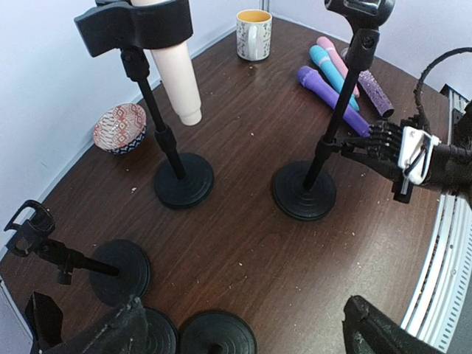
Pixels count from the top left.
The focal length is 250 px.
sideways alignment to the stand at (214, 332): Left 4.3 cm.
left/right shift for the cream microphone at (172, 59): Left 6.2 cm.
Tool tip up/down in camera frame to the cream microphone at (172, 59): Up.
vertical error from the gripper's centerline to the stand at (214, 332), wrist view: Down 22.9 cm.
